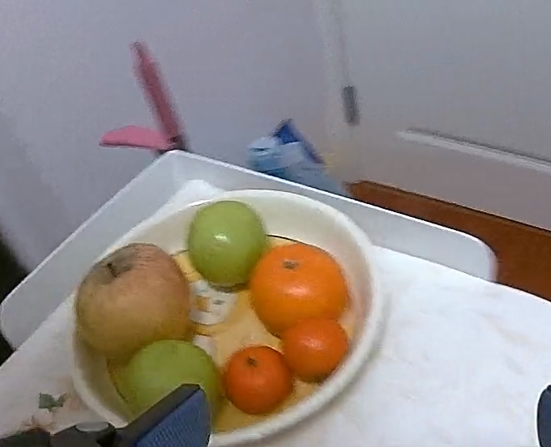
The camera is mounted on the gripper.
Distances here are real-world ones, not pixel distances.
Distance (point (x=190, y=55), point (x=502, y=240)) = 85.2 centimetres
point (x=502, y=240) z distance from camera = 140.4 centimetres
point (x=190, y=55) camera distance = 111.0 centimetres
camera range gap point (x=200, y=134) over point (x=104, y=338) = 86.3 centimetres
